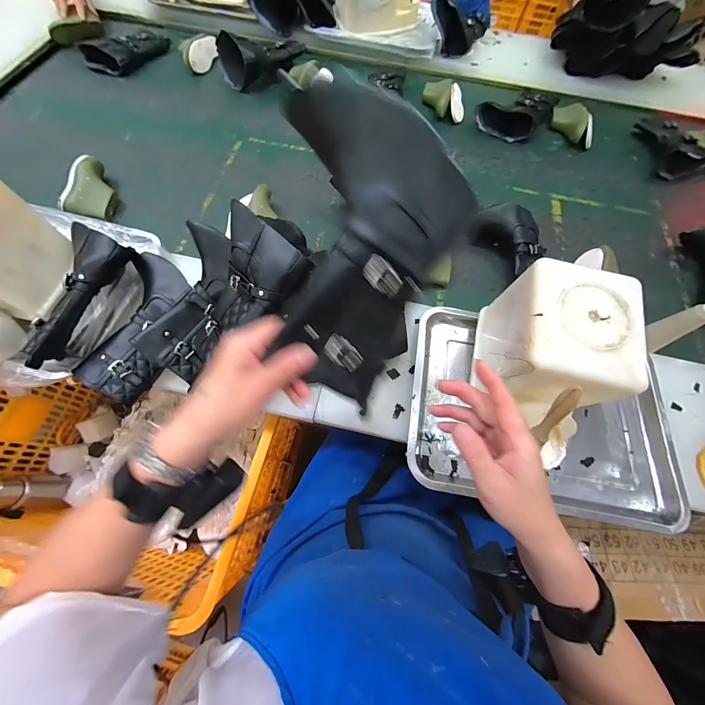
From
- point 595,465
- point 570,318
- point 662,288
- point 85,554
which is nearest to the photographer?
point 85,554

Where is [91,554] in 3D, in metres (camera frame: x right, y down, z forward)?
(-0.206, 0.160, 0.238)

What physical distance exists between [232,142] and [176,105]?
207mm

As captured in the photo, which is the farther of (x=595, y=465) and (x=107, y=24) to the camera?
(x=107, y=24)

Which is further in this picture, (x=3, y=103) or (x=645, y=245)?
(x=3, y=103)

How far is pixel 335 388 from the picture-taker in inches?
10.32

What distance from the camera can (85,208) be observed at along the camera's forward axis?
620mm

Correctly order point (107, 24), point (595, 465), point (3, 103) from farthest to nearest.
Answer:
point (107, 24), point (3, 103), point (595, 465)

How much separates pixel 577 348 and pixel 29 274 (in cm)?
75.7

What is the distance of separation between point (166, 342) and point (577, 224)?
89.7cm

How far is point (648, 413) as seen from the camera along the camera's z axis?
1.551ft

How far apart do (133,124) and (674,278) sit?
52.65 inches

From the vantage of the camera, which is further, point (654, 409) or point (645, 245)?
point (645, 245)

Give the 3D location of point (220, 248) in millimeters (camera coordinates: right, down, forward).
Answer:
(-192, -152, 439)

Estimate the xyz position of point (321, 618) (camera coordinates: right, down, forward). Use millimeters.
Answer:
(-21, 182, 206)

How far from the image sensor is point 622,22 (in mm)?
770

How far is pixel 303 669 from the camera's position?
6.53 inches

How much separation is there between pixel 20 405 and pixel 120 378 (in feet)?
1.583

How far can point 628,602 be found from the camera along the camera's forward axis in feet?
1.640

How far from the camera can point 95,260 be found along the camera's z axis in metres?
0.425

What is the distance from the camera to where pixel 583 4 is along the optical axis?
0.775 metres

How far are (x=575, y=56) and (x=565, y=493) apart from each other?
1.174 m

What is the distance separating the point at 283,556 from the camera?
404 mm
